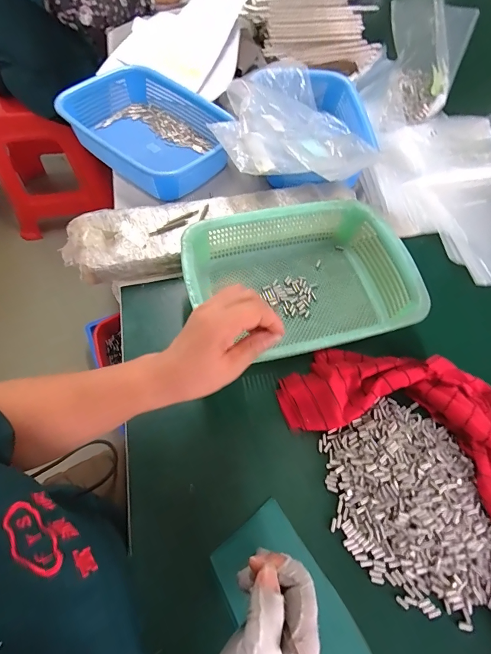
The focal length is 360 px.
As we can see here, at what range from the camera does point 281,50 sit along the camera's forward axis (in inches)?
31.94

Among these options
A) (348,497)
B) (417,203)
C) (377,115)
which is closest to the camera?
(348,497)

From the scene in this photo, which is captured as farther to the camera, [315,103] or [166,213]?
[315,103]

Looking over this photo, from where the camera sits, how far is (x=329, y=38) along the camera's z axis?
84.1cm

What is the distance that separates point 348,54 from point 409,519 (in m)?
0.961

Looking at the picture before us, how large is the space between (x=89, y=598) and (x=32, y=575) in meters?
0.047

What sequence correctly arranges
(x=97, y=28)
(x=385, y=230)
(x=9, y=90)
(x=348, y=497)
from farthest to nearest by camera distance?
(x=9, y=90) > (x=97, y=28) > (x=385, y=230) > (x=348, y=497)

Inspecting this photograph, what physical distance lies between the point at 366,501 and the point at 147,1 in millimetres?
1166

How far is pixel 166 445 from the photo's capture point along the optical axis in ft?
1.396

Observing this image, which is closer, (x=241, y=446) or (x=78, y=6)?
(x=241, y=446)

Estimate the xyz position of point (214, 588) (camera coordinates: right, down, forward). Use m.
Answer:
(-0.031, 0.260, 0.357)

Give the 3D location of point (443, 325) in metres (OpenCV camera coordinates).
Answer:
(0.341, -0.003, 0.619)

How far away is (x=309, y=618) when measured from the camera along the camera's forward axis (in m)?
0.270

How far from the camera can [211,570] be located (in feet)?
1.201

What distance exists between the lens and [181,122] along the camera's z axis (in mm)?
689

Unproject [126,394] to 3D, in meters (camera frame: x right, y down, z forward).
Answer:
(-0.109, 0.062, 0.332)

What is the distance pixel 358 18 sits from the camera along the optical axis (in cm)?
84.7

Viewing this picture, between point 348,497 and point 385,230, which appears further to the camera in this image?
point 385,230

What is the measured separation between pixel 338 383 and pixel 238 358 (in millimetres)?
173

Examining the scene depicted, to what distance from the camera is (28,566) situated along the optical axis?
206 mm

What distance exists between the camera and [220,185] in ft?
2.130

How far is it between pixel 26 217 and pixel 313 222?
1310 mm

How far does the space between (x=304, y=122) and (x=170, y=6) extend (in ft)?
2.024
